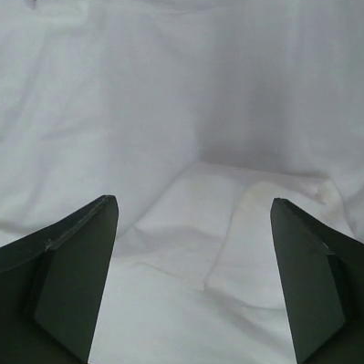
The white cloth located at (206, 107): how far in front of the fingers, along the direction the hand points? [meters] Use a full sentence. The gripper's remaining advance to be level with the white cloth located at (206, 107) is 0.111 m.
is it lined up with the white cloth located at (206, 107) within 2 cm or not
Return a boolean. false
